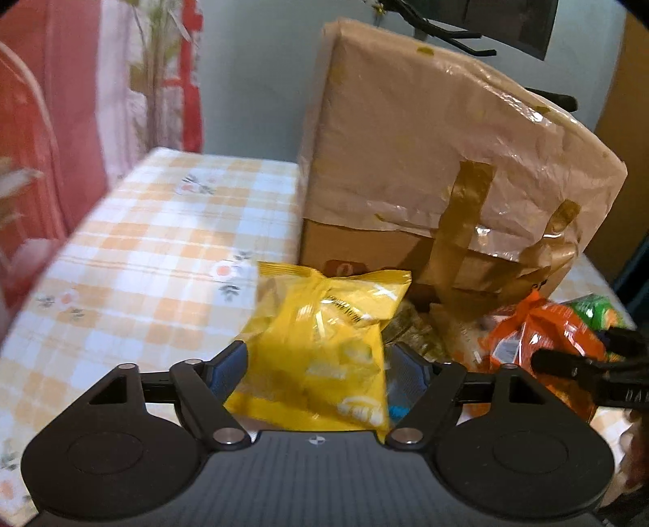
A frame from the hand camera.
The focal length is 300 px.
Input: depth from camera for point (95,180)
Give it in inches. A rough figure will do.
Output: The depth is 14in.
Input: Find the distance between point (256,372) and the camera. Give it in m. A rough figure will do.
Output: Estimated at 0.17m.
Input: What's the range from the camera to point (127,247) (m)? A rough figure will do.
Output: Roughly 0.28m from the viewpoint.
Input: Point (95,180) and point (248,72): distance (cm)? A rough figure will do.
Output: ~87cm
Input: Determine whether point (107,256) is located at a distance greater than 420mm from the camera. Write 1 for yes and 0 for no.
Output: 0
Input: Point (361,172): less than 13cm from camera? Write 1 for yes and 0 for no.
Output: 0
